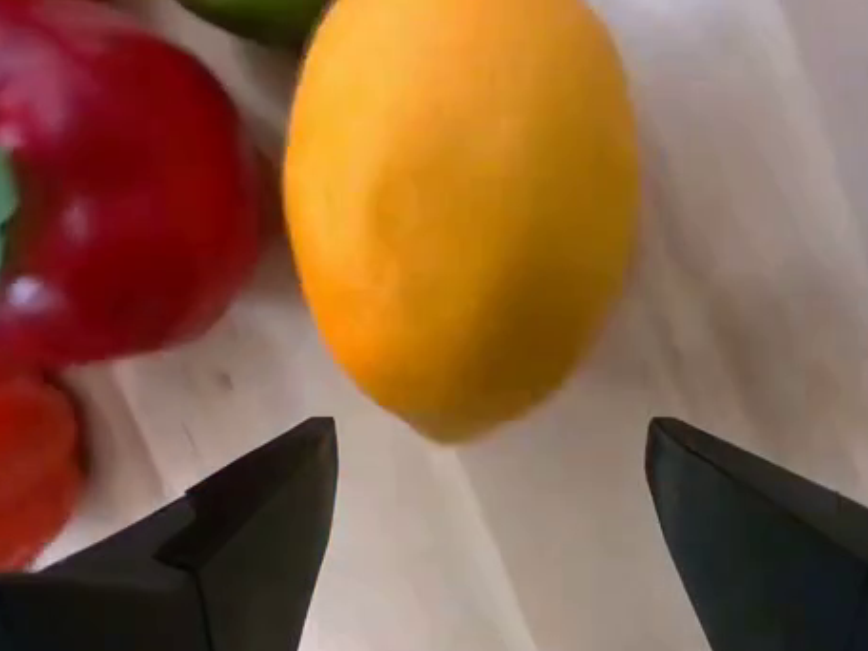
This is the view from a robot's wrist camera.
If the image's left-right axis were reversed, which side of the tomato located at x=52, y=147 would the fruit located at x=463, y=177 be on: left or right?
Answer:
left
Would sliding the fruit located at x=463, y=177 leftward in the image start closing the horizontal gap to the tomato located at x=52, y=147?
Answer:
yes
